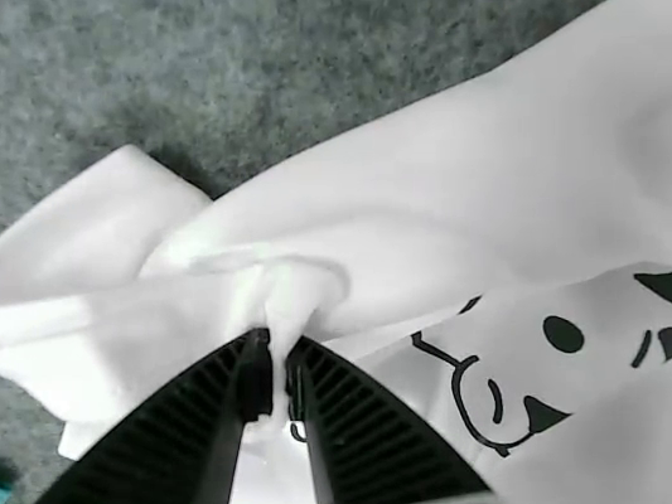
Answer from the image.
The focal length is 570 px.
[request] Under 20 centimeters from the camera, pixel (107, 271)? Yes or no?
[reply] Yes
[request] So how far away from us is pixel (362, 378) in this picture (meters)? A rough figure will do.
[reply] Approx. 0.11 meters
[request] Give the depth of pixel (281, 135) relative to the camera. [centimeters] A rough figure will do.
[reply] Approx. 13 centimeters
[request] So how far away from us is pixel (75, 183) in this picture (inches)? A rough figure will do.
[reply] Approx. 5 inches
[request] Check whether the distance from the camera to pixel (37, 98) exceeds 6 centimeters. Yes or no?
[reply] Yes
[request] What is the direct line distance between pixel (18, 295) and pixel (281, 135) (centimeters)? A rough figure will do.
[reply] Approx. 7 centimeters
